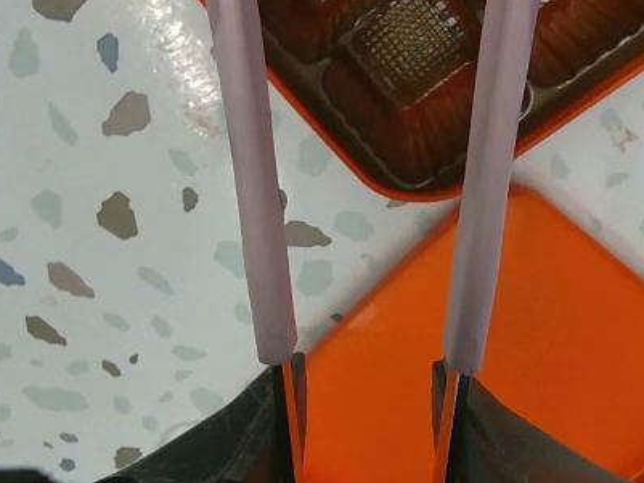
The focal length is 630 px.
Question: Depth comparison between pixel <516, 257> and pixel <312, 45>: which is farther? Return JSON.
Answer: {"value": "pixel <516, 257>"}

Question: How far away from the viewer does pixel <423, 42> sit in cm? Return JSON.
Answer: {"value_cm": 20.2}

Question: Is pixel <190, 469> further away from the camera than pixel <65, 182>? Return JSON.
Answer: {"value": false}

Question: Find the distance between pixel <617, 166> and the camera. I need it in cm. Return JSON.
Answer: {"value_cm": 22.5}

Question: Check whether the distance from the camera to pixel <615, 464> is below 70 centimetres. Return JSON.
Answer: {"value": true}

Question: Give an estimate of the distance between pixel <615, 464> and pixel <312, 45>. I need it in cm. Return JSON.
Answer: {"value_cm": 26.3}

